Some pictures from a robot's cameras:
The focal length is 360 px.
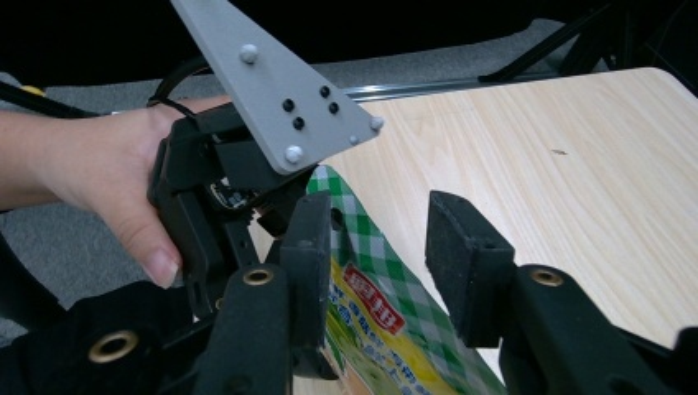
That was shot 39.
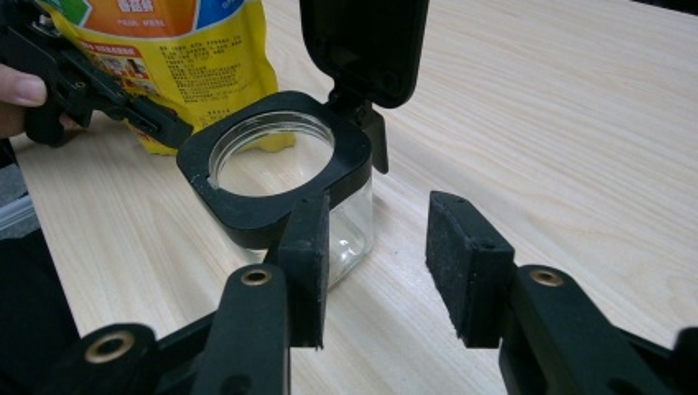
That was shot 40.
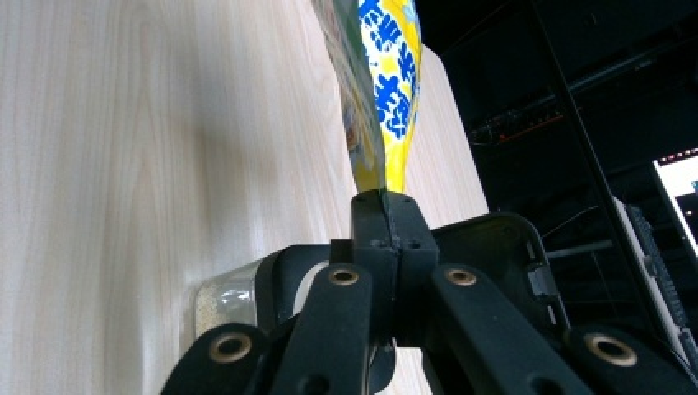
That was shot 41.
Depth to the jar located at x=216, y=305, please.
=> Around 18.4 cm.
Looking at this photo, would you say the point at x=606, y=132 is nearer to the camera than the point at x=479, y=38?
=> No
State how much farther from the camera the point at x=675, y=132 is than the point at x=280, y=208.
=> 128.7 cm, approximately.
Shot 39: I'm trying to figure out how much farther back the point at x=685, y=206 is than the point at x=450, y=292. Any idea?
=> Close to 26.6 cm.
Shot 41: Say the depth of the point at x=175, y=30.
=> Approximately 25.8 cm.
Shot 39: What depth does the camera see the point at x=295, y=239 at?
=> About 7.7 cm.
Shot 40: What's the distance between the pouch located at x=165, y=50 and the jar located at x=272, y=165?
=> Looks like 10.2 cm.
